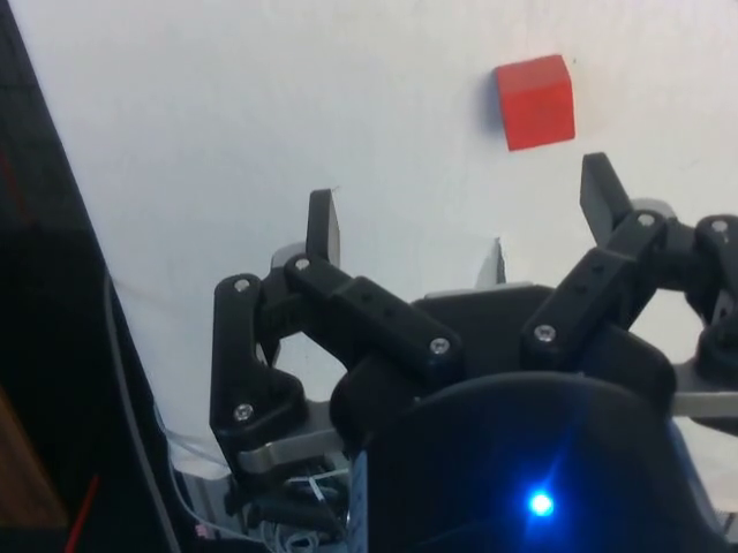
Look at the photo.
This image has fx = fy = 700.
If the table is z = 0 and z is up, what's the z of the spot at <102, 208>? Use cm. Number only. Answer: 0.0
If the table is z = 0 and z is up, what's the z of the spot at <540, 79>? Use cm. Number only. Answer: 3.7
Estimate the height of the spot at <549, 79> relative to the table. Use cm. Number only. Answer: 4.0
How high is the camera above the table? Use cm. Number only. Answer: 53.5
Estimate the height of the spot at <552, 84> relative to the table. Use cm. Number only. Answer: 4.8
